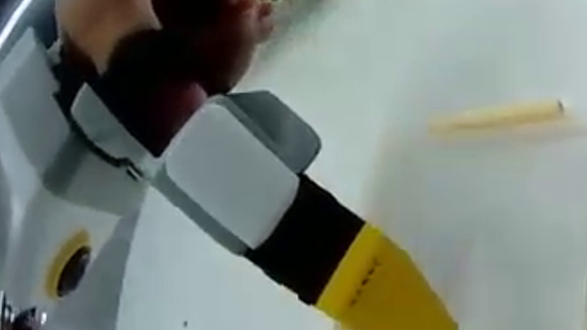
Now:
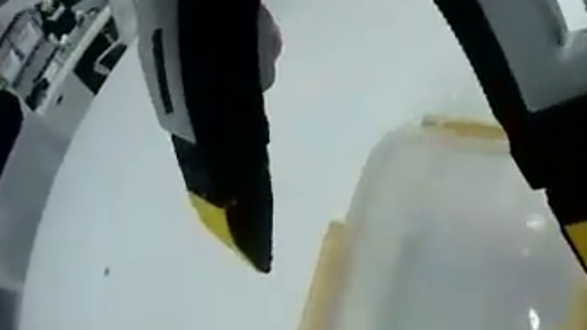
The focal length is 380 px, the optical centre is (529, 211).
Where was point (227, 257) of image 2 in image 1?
[280, 295]
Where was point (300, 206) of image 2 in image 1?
hidden
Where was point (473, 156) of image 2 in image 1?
[501, 148]
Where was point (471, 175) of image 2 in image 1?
[501, 169]
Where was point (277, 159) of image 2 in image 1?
hidden
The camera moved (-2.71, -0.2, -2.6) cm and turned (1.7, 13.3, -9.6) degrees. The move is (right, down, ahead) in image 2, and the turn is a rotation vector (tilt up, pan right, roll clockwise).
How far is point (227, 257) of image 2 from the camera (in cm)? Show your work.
In image 1: (280, 295)
Lens distortion: too large to triangulate
Estimated depth ≈ 22.5 cm
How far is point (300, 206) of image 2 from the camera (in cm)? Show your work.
In image 1: hidden, so can't triangulate
Estimated depth ≈ 24.1 cm
